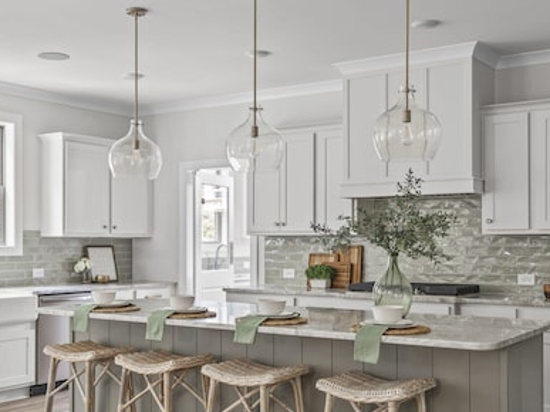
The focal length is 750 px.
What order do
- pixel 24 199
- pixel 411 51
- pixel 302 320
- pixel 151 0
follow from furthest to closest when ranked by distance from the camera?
1. pixel 24 199
2. pixel 411 51
3. pixel 151 0
4. pixel 302 320

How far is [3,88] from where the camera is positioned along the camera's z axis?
6.58 meters

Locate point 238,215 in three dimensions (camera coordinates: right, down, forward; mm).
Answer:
(-415, 105, 8424)

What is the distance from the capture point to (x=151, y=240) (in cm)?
776

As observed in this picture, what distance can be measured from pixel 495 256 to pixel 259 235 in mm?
2080

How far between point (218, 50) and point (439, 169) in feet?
6.01

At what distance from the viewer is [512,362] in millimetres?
3200

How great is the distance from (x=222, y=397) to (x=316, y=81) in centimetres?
342

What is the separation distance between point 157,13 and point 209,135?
279cm

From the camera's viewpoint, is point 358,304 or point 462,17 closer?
point 462,17

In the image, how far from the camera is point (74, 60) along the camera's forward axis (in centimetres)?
578

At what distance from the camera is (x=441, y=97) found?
17.9ft

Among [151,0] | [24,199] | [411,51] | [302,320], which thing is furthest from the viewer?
[24,199]

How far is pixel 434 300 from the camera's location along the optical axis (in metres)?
5.28

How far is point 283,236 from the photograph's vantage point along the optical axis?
22.3 ft

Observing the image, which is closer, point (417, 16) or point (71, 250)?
point (417, 16)

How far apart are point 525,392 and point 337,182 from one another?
3.08m

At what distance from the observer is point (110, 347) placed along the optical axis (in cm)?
432

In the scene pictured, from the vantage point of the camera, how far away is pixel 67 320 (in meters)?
6.33

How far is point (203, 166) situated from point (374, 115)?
7.22 feet

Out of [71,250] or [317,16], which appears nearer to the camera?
[317,16]

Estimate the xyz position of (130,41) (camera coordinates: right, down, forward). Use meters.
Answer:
(-1.01, -1.14, 5.27)

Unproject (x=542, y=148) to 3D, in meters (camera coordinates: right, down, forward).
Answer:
(1.86, -0.40, 5.26)
